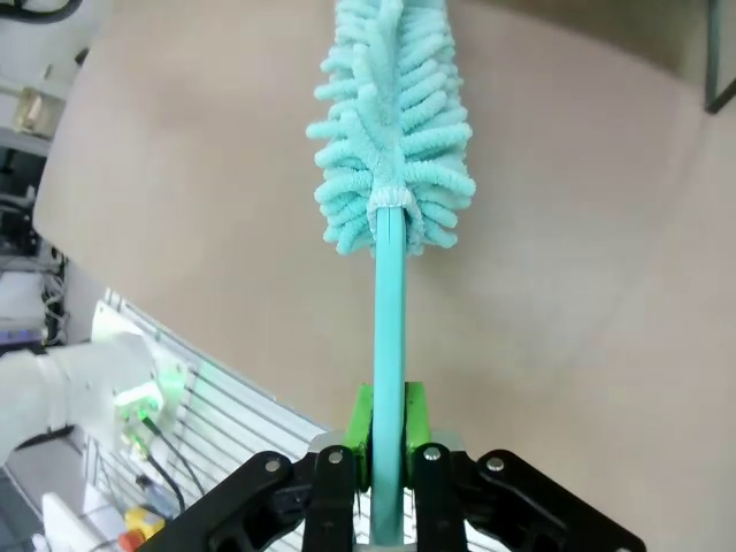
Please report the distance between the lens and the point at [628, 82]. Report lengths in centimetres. Roughly 27.5 centimetres.
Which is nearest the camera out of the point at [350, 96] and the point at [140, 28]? The point at [350, 96].
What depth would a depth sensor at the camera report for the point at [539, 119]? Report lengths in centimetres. Roughly 30.1 centimetres.
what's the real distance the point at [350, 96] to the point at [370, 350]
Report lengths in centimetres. Roughly 23.5 centimetres.
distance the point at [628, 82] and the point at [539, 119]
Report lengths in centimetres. Roughly 9.5 centimetres.
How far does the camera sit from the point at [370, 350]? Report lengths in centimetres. Roughly 34.4 centimetres.
